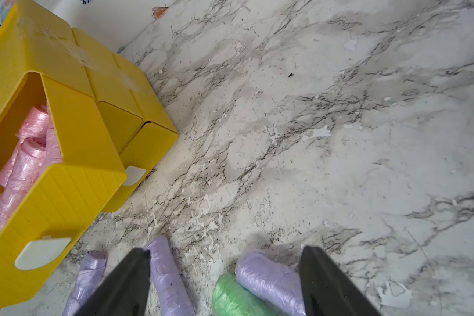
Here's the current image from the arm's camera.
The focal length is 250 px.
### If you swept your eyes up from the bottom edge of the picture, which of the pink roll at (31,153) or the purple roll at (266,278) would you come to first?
The purple roll

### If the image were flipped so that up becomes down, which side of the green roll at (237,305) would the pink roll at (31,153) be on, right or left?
Left

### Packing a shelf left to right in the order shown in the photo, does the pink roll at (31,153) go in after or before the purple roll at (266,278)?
Before

